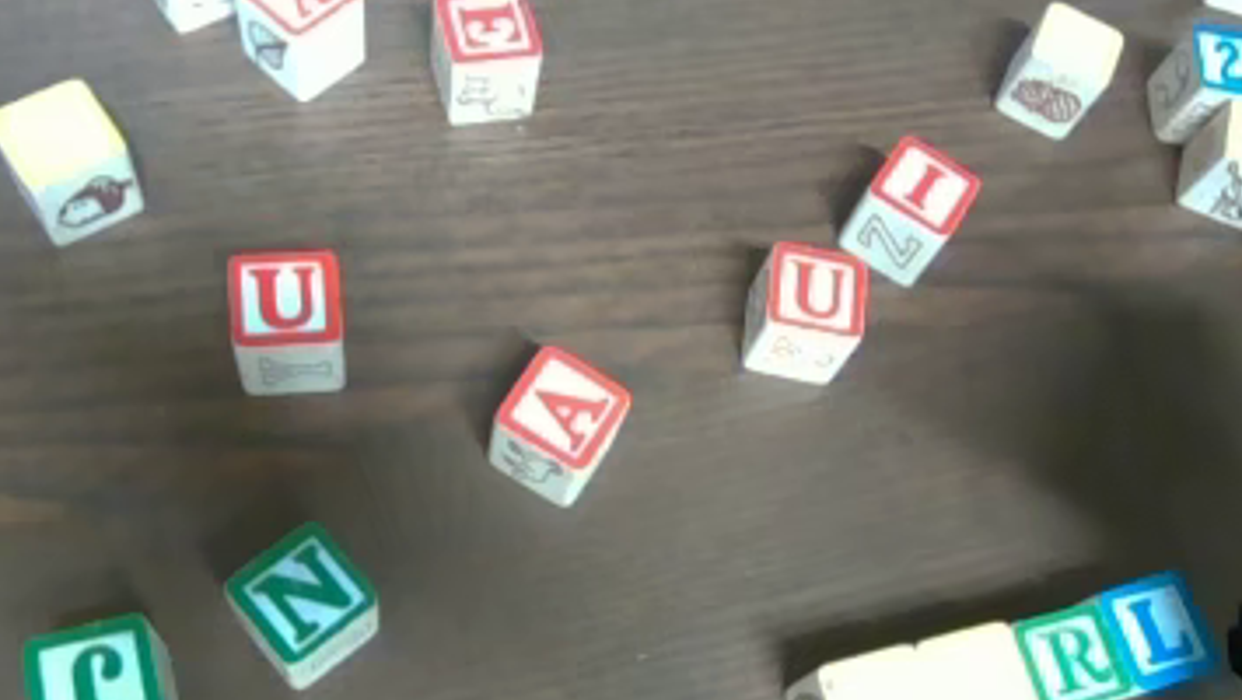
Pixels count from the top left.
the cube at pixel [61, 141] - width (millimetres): 30
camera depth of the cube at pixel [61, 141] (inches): 12.7
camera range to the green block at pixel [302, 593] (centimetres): 28.9
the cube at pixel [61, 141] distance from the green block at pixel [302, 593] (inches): 6.0
